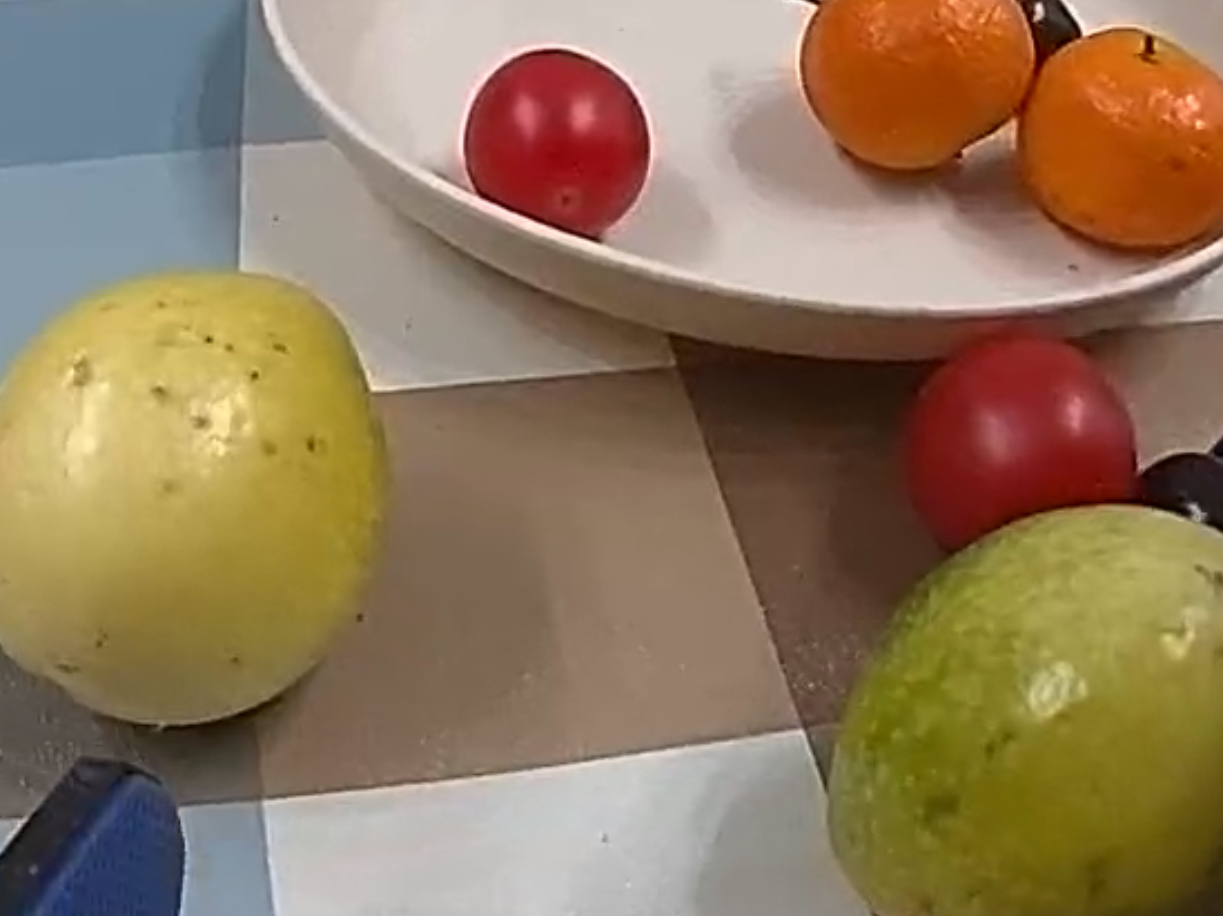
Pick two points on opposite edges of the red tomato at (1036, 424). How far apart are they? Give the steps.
Actual size ≈ 3.4 cm
Edges: (903, 464), (1121, 399)
Size in pixels = √((1121 - 903)² + (464 - 399)²) = 227 px
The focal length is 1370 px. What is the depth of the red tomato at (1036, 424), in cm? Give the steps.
Depth = focal length · actual size / size in pixels = 1370 · 3.4 / 227 = 20.5 cm
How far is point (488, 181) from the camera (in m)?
0.240
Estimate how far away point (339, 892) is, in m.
0.164
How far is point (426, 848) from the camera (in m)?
0.171
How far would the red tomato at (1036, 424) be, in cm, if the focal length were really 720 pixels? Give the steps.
Depth = focal length · actual size / size in pixels = 720 · 3.4 / 227 = 10.8 cm
